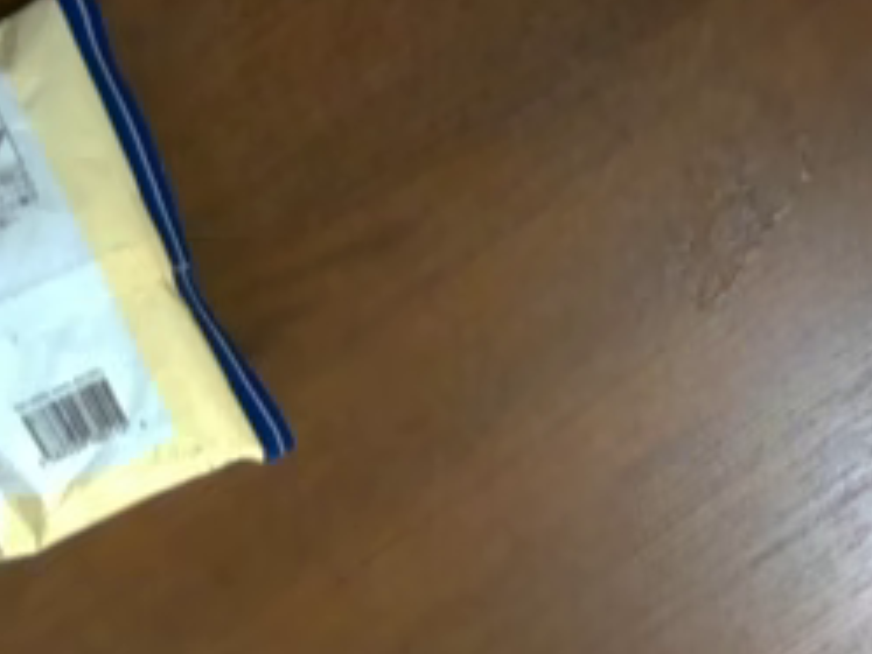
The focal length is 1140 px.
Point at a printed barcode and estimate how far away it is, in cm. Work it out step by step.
Location: (71, 417)
Edges: (33, 438), (114, 398)
Span in the image = sqrt((114 - 33)**2 + (438 - 398)**2) = 90 px
Actual span ~ 2.5 cm
Depth = focal length * actual span / span in the image = 1140 * 2.5 / 90 = 31.7 cm
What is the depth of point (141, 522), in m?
0.344
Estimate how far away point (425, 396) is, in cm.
34.3
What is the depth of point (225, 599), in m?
0.351
